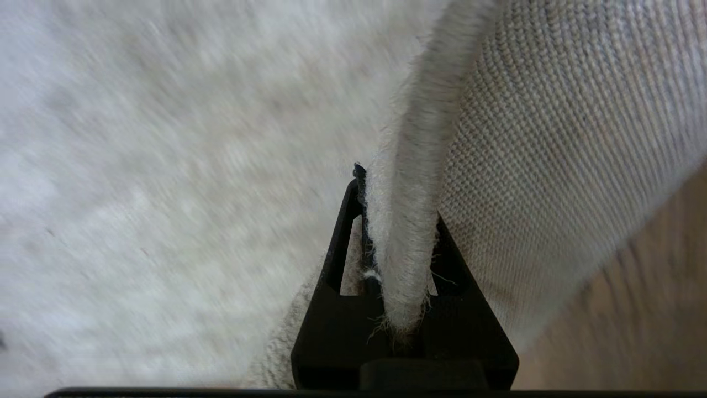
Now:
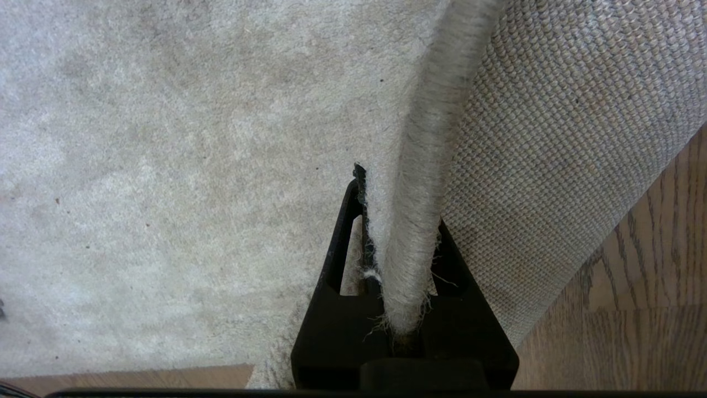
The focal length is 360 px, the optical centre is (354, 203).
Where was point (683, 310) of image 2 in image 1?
[681, 312]
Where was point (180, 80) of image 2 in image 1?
[170, 110]
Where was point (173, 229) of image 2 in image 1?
[170, 254]
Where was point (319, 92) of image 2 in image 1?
[312, 117]
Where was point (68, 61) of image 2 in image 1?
[51, 94]
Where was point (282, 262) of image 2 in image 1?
[283, 282]
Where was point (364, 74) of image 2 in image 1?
[357, 98]
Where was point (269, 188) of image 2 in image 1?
[266, 211]
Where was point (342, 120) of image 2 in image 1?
[337, 143]
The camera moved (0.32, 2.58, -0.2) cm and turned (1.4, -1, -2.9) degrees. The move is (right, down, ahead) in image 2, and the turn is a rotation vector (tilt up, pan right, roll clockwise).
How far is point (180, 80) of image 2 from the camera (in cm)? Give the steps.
Same point in image 1: (170, 110)
Lens distortion: small
Corrected for the turn = (170, 110) rotated by (-1.4, 1, 2.9) degrees = (184, 111)
Parallax in y = 111 − 80 = 31 px
Pixels from centre = 111 − 203 = -92 px
Depth = (focal length × move down − pixels from centre × move ahead) ÷ parallax = (360 × 2.58 − (-92) × (-0.2)) ÷ 31 = (928.8 − 18.4) ÷ 31 = 910.4 ÷ 31 = 29.4 cm
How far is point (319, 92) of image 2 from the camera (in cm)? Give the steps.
Same point in image 1: (312, 117)
Lens distortion: small
Corrected for the turn = (312, 117) rotated by (-1.4, 1, 2.9) degrees = (323, 125)
Parallax in y = 125 − 92 = 33 px
Pixels from centre = 125 − 203 = -78 px
Depth = (focal length × move down − pixels from centre × move ahead) ÷ parallax = (360 × 2.58 − (-78) × (-0.2)) ÷ 33 = (928.8 − 15.6) ÷ 33 = 913.2 ÷ 33 = 27.7 cm
